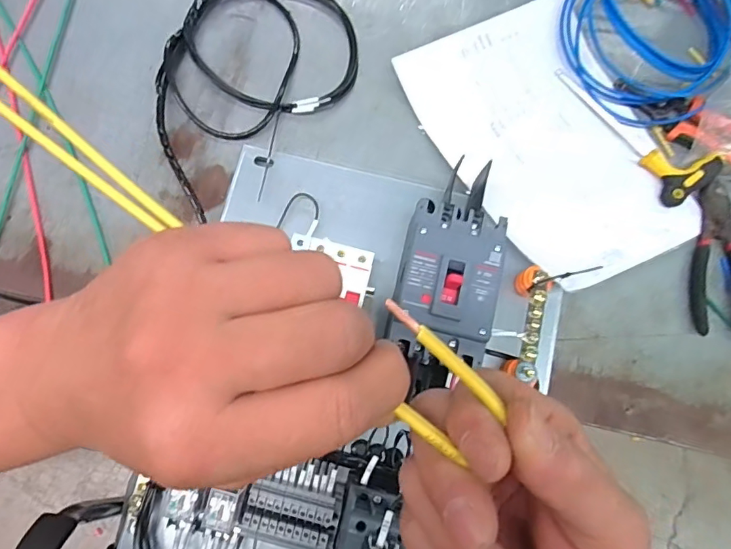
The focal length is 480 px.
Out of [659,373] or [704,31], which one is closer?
[659,373]

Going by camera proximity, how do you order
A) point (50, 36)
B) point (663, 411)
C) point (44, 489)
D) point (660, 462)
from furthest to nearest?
point (660, 462) > point (44, 489) > point (50, 36) > point (663, 411)

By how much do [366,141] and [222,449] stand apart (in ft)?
1.354

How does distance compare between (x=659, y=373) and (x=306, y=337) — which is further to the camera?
(x=659, y=373)

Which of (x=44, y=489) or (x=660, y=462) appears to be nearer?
(x=44, y=489)

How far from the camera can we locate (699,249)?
493 millimetres

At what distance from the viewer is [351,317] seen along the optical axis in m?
0.148

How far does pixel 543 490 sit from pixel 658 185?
0.437 meters

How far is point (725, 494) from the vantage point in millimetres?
1050

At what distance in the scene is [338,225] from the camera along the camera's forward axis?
18.22 inches

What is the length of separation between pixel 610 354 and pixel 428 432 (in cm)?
35.6

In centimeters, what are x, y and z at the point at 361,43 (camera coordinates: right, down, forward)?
(-0.6, -24.7, 52.5)

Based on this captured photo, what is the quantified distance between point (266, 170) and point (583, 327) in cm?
33.6

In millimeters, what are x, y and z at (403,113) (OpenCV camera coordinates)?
(37, -166, 507)

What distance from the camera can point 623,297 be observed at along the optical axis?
47.7 cm

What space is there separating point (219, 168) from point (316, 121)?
0.110 m

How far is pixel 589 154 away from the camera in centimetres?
51.7

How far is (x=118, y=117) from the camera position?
0.484 metres

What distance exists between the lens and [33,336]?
17.3 centimetres

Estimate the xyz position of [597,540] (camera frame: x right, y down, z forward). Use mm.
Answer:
(80, 93, 173)

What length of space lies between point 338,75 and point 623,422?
0.436 meters

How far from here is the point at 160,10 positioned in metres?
0.522

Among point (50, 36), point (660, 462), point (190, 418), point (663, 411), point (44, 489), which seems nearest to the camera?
point (190, 418)
